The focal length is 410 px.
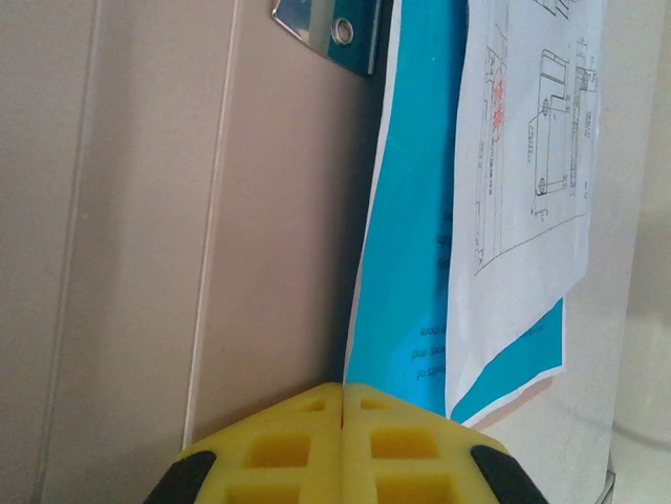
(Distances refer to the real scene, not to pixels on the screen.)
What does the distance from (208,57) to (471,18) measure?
0.305 feet

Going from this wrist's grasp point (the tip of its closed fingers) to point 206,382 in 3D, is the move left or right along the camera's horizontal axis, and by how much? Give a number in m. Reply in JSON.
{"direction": "left", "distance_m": 0.025}

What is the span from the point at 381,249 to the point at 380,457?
0.049m

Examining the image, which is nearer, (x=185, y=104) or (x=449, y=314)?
(x=185, y=104)

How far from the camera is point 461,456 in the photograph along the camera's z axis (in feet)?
0.203

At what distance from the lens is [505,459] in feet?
0.200

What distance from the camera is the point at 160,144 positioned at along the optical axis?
66 millimetres

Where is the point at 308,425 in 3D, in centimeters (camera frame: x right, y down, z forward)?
(-0.5, 3.1, 7.2)

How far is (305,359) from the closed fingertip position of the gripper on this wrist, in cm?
1.3

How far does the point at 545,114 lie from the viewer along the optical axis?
18.5 centimetres

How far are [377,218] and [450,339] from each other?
0.053 m

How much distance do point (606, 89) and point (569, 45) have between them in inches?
3.36

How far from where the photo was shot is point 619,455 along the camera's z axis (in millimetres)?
488

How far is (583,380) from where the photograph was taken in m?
0.303

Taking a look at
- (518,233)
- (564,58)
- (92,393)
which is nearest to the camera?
(92,393)

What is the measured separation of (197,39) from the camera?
68 millimetres

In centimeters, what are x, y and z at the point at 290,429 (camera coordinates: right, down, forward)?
(-0.8, 3.1, 7.2)

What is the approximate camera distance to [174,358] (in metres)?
0.071

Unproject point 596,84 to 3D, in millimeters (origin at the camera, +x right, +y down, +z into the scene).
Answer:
(156, -100, 244)

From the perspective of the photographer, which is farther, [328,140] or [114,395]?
[328,140]

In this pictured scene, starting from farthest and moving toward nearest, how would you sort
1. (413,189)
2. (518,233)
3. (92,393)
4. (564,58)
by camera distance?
(564,58)
(518,233)
(413,189)
(92,393)

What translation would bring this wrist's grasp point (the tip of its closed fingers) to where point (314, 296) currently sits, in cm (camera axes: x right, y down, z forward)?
(-0.7, -2.5, 0.0)

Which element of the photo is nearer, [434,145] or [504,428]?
[434,145]

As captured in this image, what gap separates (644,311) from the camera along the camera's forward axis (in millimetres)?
482

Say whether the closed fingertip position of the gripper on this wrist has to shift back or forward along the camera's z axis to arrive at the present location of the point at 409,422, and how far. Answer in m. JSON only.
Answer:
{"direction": "back", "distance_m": 0.021}

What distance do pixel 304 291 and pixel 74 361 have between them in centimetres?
4.5

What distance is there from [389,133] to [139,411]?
0.080m
